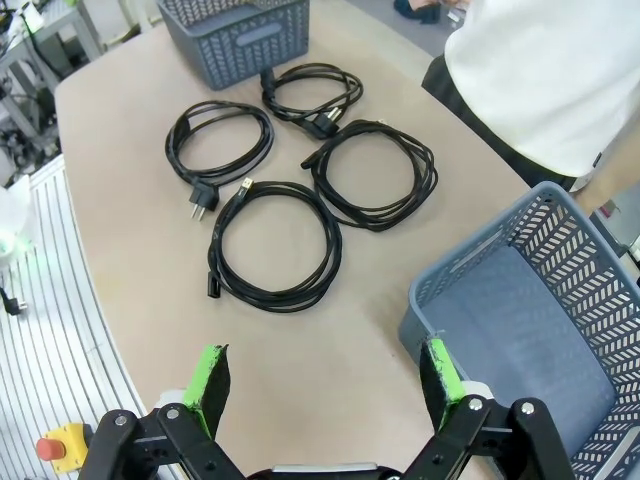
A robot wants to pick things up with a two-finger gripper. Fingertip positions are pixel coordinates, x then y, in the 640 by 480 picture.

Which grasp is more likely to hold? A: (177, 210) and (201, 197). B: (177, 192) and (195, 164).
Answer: B

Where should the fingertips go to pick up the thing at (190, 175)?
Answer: [[165, 169], [188, 158]]

